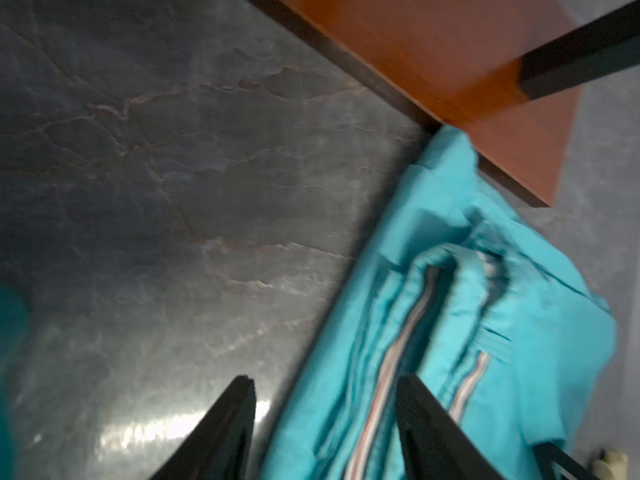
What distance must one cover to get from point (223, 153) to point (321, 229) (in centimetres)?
6.8

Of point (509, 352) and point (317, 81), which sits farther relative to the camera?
point (509, 352)

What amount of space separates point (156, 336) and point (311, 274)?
0.084 meters

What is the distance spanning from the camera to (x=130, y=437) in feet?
0.421

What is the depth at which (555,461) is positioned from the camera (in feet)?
0.726

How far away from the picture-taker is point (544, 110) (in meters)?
0.227

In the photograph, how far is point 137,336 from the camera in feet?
0.415

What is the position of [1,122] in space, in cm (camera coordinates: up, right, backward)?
(4.2, -12.2, -10.2)

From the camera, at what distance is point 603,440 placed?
1.158 ft

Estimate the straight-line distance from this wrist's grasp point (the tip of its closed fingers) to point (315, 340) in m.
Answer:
0.072

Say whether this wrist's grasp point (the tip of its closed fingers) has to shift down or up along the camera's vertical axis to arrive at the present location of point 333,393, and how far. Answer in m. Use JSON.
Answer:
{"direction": "down", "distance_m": 0.033}

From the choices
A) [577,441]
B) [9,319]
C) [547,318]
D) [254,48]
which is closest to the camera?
[9,319]

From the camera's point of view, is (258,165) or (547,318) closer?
(258,165)

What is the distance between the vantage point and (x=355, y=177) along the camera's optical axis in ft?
0.561

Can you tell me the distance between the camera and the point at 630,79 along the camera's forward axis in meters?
0.322

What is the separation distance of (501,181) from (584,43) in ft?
0.303

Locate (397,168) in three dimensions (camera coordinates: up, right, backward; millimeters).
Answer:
(46, 53, -185)

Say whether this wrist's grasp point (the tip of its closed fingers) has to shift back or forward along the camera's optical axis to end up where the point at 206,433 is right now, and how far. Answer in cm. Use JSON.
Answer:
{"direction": "back", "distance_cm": 2.5}

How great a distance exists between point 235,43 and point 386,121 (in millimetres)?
99

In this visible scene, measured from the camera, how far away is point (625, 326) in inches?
14.18

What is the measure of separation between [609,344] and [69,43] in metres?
0.446

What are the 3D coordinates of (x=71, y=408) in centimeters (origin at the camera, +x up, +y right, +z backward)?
(-6.9, -10.9, -11.8)

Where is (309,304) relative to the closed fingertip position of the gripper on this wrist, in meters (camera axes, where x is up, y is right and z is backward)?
(0.013, -0.006, -0.068)

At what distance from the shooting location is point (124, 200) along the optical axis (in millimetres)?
120

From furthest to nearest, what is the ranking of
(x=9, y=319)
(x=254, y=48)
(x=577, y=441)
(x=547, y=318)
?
(x=577, y=441) → (x=547, y=318) → (x=254, y=48) → (x=9, y=319)

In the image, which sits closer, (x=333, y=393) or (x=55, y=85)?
(x=55, y=85)

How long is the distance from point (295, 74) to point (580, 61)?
189mm
